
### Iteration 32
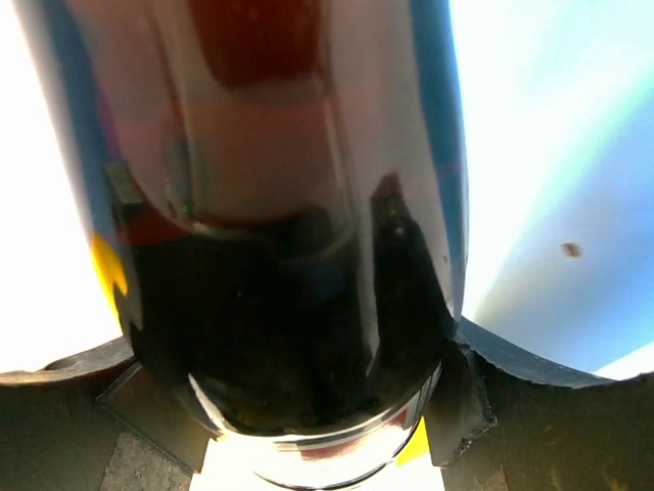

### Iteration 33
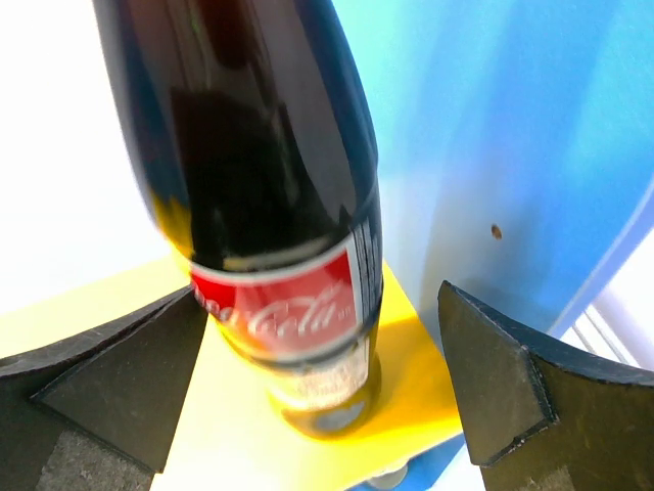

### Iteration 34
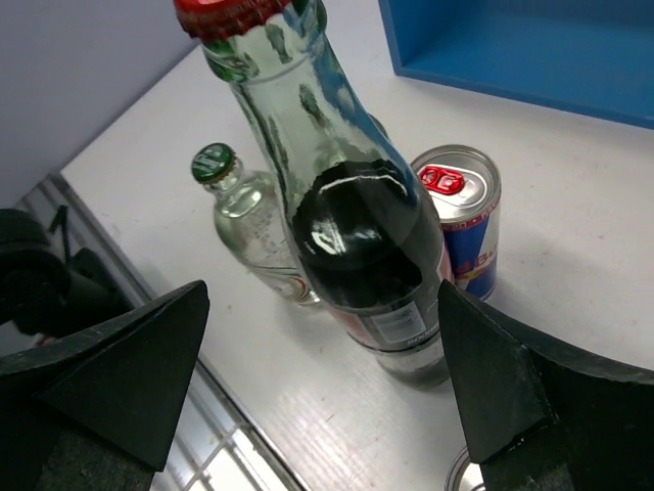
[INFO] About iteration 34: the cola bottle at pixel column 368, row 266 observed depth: 14 centimeters
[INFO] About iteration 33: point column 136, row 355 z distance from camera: 10 centimeters
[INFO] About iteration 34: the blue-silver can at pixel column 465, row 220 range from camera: 20 centimeters
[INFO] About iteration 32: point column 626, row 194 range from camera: 12 centimeters
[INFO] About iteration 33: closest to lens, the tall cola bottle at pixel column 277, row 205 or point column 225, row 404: The tall cola bottle at pixel column 277, row 205
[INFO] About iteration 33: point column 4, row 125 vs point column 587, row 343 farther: Point column 587, row 343
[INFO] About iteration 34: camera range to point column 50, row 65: 52 centimeters
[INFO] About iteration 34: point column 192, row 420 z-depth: 33 centimeters
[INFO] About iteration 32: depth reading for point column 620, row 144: 12 centimeters
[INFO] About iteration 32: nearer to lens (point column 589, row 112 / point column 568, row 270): Point column 589, row 112
